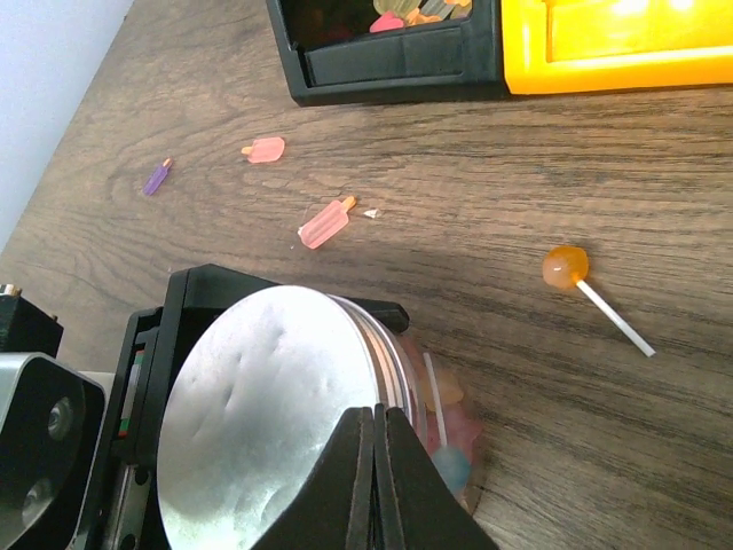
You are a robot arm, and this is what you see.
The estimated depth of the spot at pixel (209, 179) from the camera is 13 inches.
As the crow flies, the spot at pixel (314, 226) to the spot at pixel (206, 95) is 8 inches.
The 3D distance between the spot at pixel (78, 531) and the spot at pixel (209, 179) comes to 9 inches.
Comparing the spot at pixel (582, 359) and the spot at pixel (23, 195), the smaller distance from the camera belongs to the spot at pixel (582, 359).
